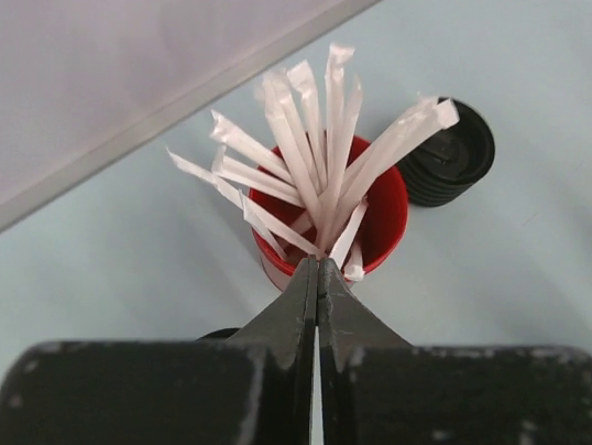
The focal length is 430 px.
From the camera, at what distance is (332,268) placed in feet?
0.429

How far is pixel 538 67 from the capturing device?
0.495 m

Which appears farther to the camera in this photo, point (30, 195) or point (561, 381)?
point (30, 195)

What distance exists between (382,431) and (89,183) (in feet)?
1.514

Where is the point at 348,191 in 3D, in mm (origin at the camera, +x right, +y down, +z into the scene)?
(38, -23, 307)

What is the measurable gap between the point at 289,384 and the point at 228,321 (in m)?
0.371

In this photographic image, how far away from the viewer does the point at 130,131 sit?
463 millimetres

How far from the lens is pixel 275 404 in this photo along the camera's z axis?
0.151 feet

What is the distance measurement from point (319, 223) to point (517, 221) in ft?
0.800

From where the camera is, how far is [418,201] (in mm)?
422

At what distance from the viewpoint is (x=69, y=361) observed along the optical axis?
35 mm

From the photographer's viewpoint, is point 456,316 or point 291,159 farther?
point 456,316

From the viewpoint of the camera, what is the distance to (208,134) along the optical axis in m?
0.455

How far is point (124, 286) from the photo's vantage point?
0.412m

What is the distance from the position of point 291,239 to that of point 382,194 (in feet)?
0.245

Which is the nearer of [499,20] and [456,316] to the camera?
[456,316]

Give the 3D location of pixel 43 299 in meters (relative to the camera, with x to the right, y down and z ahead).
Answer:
(-0.231, 0.070, 0.407)

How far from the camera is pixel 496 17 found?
1.680 ft

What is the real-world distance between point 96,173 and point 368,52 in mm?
324

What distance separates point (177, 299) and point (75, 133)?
185 millimetres

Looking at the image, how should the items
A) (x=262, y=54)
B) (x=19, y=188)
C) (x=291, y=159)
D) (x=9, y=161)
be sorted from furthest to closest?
(x=262, y=54)
(x=19, y=188)
(x=9, y=161)
(x=291, y=159)

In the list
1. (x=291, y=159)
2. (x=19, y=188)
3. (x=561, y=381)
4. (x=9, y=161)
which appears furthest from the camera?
(x=19, y=188)

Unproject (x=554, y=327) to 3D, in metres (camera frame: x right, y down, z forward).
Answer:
(0.259, 0.105, 0.415)
